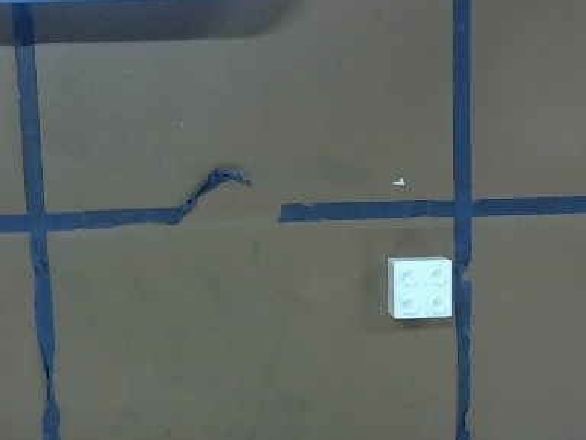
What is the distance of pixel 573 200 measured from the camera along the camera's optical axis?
1.350 feet

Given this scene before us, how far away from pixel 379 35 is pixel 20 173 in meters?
0.212

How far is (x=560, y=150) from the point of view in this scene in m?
0.410

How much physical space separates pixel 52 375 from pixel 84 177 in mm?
113

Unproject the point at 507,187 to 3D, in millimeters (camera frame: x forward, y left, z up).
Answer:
(408, -122, 18)

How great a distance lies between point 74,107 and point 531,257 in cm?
27.2

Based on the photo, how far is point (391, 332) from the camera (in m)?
0.407

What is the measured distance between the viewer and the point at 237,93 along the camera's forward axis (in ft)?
1.299

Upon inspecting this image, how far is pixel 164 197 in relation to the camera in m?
0.395

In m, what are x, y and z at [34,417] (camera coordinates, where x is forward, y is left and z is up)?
(0.395, 0.149, -0.113)

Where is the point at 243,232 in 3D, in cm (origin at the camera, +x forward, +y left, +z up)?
(39.9, 2.8, -0.7)

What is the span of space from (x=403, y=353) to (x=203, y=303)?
0.120 meters

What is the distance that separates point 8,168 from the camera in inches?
15.31

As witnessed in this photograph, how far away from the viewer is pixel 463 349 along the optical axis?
1.347ft

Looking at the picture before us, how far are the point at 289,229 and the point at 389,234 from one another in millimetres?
58

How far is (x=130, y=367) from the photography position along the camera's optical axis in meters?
0.397

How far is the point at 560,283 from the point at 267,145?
0.188 meters

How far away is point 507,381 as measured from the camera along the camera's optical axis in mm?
413
